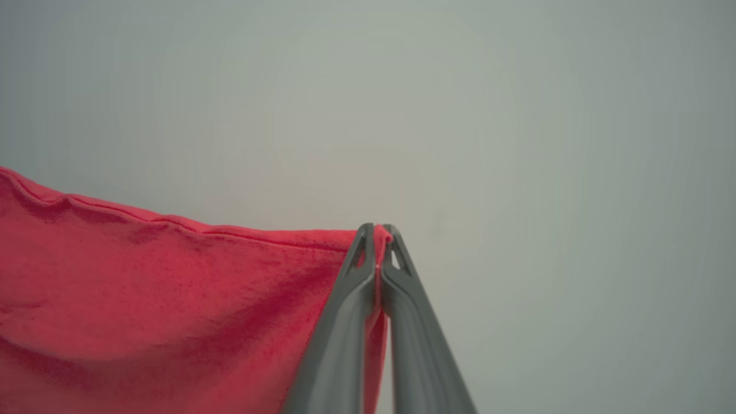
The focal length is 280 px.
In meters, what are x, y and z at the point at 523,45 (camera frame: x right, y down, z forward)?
(0.169, -0.172, 0.299)

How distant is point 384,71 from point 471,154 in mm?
132

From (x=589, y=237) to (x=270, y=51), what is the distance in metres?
0.43

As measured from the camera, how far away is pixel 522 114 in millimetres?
306

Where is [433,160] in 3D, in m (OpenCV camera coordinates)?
(0.075, -0.050, 0.316)

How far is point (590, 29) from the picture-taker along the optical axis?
0.979ft

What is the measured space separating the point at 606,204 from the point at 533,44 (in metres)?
0.20

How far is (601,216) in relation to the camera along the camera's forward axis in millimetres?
327

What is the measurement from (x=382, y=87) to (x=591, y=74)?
0.766 feet

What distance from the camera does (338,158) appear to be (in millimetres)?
321

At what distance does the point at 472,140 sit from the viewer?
1.018 ft

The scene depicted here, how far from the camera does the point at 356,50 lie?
0.31 m

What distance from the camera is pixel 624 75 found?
1.005 ft

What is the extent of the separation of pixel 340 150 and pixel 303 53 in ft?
0.39

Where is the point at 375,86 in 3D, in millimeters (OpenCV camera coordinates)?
(11, -132, 312)

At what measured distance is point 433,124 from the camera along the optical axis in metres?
0.31

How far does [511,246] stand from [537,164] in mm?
99

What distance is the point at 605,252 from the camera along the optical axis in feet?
1.09
